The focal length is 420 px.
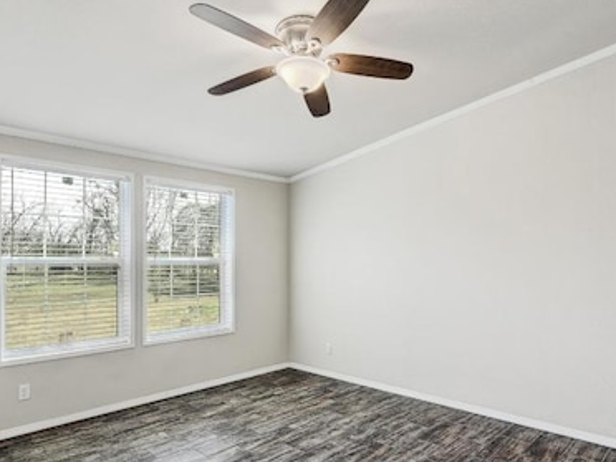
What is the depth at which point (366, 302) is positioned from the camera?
15.4 feet

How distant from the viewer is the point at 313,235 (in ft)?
17.6

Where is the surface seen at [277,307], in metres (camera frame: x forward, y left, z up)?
(5.55, 0.36, -1.02)

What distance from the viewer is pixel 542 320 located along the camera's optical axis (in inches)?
127

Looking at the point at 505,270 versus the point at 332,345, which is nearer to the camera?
the point at 505,270

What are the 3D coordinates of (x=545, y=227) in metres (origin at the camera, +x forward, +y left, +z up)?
(3.27, -1.99, 0.03)

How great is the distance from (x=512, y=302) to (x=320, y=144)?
252 cm

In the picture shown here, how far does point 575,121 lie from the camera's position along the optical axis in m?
3.16

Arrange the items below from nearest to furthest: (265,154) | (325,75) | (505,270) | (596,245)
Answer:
(325,75)
(596,245)
(505,270)
(265,154)

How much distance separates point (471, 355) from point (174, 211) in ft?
11.2

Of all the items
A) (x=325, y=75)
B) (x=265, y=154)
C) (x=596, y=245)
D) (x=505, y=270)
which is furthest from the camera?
(x=265, y=154)

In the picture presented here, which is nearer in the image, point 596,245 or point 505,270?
point 596,245

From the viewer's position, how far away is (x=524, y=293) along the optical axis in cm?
336

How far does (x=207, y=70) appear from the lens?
3.02 meters

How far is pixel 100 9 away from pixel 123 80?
0.75m

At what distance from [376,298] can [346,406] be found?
121 cm

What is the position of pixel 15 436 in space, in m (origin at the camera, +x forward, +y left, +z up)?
(3.62, 2.32, -1.68)

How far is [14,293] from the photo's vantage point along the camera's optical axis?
3.82m

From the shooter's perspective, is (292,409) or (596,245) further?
(292,409)

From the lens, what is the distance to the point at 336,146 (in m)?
4.70

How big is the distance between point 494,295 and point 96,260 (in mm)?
3705

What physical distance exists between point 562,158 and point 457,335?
5.93 feet

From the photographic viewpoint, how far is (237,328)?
5.13 m
